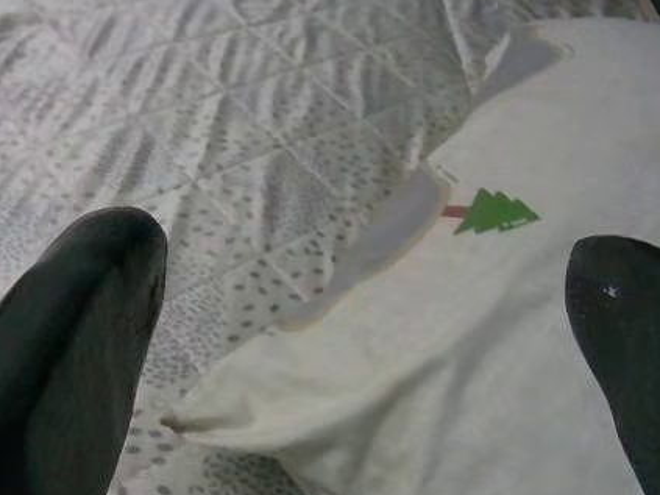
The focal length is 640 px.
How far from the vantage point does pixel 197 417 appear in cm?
34.1

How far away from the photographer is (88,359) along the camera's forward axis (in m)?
0.073

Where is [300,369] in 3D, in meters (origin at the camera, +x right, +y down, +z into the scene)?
(-0.016, 0.065, 0.344)

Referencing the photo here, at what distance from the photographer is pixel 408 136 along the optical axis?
2.066ft

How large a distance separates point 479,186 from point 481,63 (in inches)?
15.75

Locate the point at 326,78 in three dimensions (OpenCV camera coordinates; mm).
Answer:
(-3, -179, 668)

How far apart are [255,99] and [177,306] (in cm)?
25.5

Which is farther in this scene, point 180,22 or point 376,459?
point 180,22

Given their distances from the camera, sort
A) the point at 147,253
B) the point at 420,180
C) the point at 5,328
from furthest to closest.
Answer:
the point at 420,180, the point at 147,253, the point at 5,328

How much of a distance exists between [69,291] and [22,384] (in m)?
0.014

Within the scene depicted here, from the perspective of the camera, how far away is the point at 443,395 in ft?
1.016

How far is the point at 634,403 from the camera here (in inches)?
3.36

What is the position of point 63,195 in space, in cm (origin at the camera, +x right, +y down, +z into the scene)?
(-21.3, -4.1, 50.5)

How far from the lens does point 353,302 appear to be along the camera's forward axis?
362 mm

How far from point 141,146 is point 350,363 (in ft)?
1.055

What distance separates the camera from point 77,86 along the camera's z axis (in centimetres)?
59.3

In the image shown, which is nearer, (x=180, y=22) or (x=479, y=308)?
(x=479, y=308)

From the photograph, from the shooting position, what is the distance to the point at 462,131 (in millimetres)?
459

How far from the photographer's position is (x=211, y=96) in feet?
2.025

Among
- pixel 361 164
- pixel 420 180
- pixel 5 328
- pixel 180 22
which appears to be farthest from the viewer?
pixel 180 22

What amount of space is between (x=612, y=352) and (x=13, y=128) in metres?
0.566

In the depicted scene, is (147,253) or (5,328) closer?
(5,328)

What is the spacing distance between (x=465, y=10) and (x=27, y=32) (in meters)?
0.528
